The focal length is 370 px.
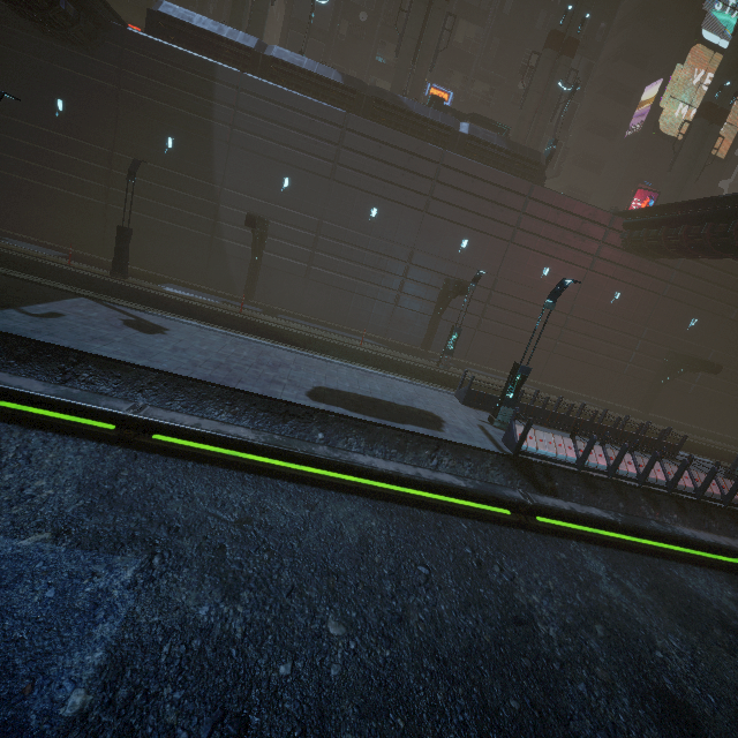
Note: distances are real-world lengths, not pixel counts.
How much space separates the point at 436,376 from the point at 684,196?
1051 inches

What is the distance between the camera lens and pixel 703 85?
3144 centimetres

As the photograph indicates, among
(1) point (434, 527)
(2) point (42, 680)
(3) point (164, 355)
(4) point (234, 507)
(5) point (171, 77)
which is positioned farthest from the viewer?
(5) point (171, 77)

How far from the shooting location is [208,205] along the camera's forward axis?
21797 millimetres

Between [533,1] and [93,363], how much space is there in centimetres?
4091

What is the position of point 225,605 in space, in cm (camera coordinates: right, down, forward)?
(-212, 350, 545)

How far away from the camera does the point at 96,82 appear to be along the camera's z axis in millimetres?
19625

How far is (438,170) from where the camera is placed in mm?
22469

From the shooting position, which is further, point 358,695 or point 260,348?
point 260,348

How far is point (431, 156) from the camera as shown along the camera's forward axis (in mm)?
22062

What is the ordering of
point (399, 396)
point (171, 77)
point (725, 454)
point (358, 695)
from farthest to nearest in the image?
1. point (725, 454)
2. point (171, 77)
3. point (399, 396)
4. point (358, 695)

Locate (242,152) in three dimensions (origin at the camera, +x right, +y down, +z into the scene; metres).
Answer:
(-7.30, -12.51, 21.34)

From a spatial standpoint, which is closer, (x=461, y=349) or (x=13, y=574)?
(x=13, y=574)

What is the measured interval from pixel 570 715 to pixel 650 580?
5688 millimetres

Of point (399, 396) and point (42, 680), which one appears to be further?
point (399, 396)

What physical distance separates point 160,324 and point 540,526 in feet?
45.7

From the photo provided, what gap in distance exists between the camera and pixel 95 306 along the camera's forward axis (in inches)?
519

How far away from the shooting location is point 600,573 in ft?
29.4

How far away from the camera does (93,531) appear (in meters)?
5.97

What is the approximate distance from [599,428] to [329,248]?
17576 millimetres

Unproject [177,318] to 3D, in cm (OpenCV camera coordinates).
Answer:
(-765, -200, 1471)

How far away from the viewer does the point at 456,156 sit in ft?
72.7

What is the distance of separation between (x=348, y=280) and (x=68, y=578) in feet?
67.9
